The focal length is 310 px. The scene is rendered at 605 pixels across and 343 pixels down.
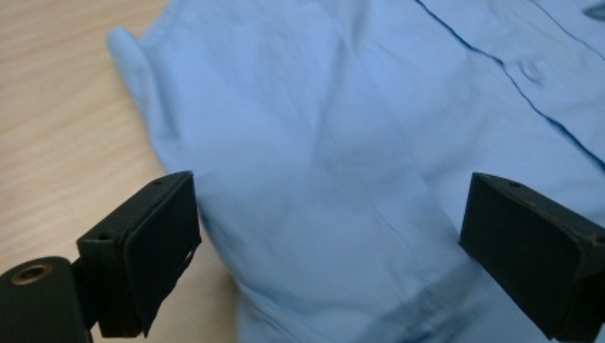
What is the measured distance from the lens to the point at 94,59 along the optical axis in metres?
0.18

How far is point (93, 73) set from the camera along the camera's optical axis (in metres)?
0.17

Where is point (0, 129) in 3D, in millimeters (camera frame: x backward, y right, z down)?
(-158, -155, -22)

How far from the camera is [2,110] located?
0.16 metres

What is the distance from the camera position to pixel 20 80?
17.2 centimetres

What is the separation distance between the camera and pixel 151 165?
14.4 cm

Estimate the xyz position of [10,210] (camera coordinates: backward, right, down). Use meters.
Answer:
(-0.139, -0.132, 0.018)

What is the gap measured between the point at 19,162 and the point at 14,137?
16 mm

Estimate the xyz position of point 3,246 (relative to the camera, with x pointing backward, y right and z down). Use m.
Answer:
(-0.132, -0.128, 0.032)

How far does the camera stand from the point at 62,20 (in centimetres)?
19.4

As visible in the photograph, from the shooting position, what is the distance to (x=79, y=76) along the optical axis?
173 mm

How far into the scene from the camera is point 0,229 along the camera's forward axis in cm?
13.5

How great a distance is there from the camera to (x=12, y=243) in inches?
5.23
